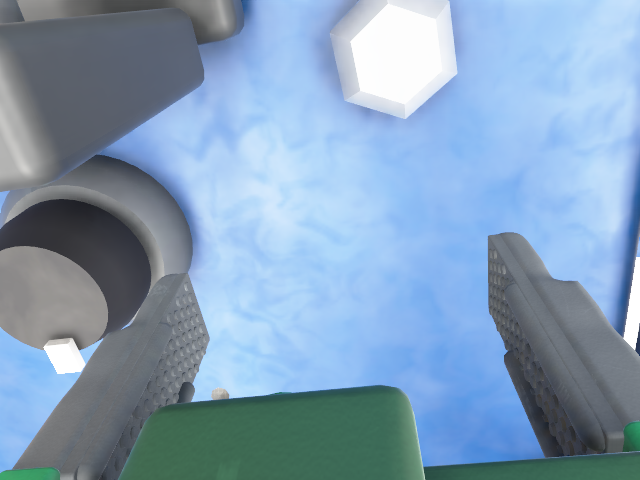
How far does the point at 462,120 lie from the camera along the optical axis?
12.06 inches

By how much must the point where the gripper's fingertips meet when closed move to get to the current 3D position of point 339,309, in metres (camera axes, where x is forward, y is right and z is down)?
(0.221, 0.009, 0.038)

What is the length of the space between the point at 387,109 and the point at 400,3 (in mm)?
56

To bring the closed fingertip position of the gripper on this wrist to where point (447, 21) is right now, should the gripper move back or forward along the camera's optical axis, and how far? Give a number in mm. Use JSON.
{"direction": "forward", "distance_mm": 100}

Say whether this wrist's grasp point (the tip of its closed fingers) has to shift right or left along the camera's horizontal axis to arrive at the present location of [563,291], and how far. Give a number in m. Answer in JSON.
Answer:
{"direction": "right", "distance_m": 0.051}

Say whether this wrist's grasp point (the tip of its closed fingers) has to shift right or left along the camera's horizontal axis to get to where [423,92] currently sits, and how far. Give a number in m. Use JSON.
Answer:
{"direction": "right", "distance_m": 0.052}

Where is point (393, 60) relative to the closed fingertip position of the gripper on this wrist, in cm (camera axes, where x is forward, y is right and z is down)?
(10.1, 3.3, -11.3)

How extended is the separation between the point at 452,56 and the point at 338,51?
0.208 feet

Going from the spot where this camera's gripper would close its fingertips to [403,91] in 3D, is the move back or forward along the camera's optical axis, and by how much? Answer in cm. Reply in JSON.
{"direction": "forward", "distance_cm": 10.8}

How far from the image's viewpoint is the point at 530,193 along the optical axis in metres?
0.327

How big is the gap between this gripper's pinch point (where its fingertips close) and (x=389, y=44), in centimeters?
15.8

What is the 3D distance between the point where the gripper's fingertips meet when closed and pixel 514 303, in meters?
0.058

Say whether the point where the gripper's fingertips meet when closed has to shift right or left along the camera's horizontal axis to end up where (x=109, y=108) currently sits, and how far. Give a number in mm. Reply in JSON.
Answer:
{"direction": "left", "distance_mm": 73}

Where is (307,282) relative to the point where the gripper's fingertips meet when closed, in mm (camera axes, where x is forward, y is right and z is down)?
(211, -16, 16)

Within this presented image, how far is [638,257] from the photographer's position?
131.3 cm

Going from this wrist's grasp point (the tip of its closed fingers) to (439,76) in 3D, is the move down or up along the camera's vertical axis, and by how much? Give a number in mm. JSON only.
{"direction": "up", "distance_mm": 106}

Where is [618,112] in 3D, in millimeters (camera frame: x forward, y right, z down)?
(300, 187, -80)

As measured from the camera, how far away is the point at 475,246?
1.140 feet

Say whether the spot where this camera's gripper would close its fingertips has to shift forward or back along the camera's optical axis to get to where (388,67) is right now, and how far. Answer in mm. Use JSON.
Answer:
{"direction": "forward", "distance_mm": 102}

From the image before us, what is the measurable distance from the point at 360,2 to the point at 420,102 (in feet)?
0.209
